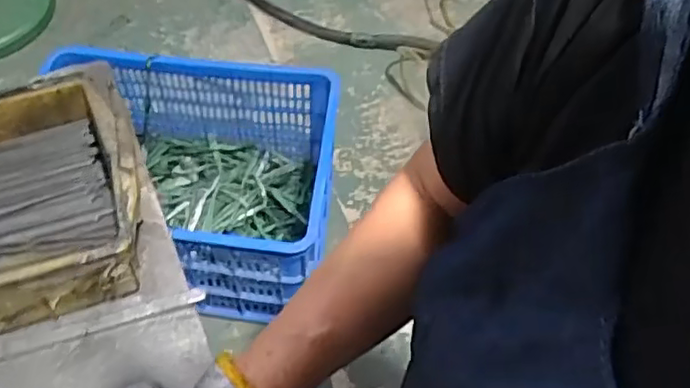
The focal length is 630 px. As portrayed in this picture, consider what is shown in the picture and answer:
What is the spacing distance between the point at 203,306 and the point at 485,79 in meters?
0.948

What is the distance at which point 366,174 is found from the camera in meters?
1.384

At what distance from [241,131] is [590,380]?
44.42 inches

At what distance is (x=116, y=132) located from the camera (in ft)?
1.507

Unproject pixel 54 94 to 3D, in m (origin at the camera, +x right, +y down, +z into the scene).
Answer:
(-0.239, -0.082, 0.489)

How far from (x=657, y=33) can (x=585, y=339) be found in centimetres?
11.1

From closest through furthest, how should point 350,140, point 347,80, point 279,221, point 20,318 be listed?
point 20,318 → point 279,221 → point 350,140 → point 347,80

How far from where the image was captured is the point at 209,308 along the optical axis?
1166 mm

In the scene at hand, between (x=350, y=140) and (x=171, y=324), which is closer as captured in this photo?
(x=171, y=324)

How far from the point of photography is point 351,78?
156.6 cm

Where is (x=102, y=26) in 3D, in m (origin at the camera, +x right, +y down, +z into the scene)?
(-0.676, -0.467, 1.663)

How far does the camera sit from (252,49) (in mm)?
1612

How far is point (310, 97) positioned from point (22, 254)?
0.800 metres

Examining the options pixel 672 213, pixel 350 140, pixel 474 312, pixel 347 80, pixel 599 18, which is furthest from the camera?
pixel 347 80

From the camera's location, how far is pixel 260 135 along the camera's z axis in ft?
4.311

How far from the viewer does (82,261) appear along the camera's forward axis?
15.80 inches

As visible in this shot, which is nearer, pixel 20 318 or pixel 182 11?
pixel 20 318

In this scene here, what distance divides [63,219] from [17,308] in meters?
0.095

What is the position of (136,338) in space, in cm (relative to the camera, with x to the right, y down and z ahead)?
(-15.2, 10.5, 44.7)

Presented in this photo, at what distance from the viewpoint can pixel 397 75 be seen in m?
1.500

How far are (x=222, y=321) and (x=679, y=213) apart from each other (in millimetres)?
1047

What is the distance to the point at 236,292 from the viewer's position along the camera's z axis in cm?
112.1

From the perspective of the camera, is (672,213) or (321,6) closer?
(672,213)
